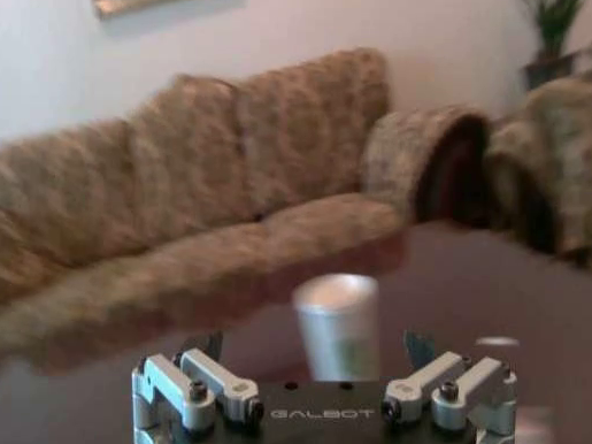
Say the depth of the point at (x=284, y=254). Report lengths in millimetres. 1239 millimetres.
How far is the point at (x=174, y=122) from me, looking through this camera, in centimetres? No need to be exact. 177 centimetres.
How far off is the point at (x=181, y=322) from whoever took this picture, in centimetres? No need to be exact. 78 centimetres.
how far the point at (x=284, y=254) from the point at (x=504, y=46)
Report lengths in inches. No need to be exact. 71 inches.
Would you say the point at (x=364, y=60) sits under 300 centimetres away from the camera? Yes.
